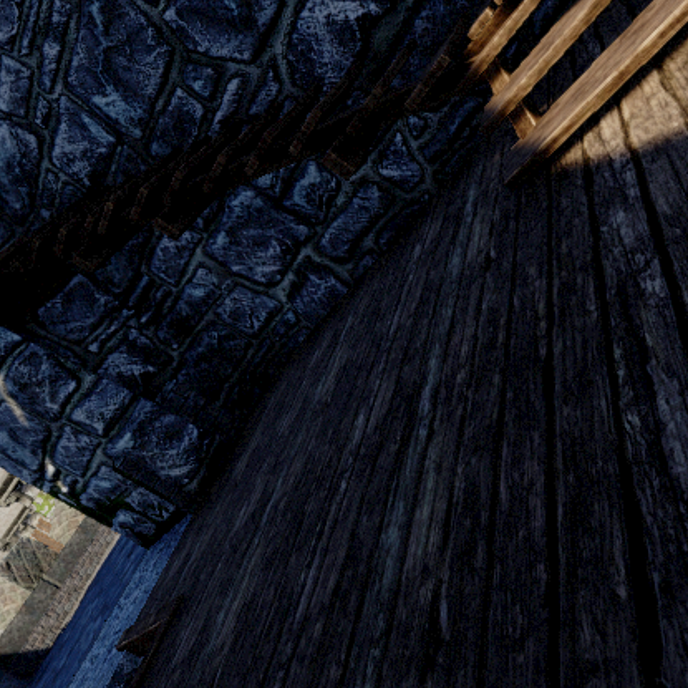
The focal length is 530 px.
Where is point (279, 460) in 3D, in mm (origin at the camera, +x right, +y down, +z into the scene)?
(-425, 742, 3628)

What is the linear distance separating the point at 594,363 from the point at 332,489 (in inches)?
56.2

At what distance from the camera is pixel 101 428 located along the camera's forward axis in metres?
5.19

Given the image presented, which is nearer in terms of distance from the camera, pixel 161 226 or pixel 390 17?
pixel 390 17

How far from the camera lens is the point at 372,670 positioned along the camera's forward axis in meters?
1.45

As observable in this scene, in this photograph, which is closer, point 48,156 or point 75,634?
point 48,156

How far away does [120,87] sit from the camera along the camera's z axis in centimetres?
435

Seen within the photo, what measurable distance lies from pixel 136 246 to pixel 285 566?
14.1 ft

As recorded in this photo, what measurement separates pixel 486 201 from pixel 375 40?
5.27 feet

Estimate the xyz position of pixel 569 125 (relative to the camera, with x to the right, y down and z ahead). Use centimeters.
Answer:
(93, -90, 207)

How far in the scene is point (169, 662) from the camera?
3155 mm

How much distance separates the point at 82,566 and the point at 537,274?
16327mm

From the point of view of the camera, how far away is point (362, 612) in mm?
1643

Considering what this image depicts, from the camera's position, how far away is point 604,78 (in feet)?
6.39

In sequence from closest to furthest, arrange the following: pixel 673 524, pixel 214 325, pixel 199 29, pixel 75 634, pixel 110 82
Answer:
pixel 673 524
pixel 199 29
pixel 110 82
pixel 214 325
pixel 75 634

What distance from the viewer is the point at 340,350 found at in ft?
12.8

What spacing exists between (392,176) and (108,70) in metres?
2.56

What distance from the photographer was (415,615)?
55.5 inches

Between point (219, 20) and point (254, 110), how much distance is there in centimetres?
69

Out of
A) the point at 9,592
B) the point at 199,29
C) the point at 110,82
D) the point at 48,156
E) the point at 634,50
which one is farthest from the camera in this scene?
the point at 9,592

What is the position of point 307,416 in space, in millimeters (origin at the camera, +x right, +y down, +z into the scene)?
(-241, 465, 3628)

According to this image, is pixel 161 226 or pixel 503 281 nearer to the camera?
pixel 503 281

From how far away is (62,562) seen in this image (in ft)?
48.2
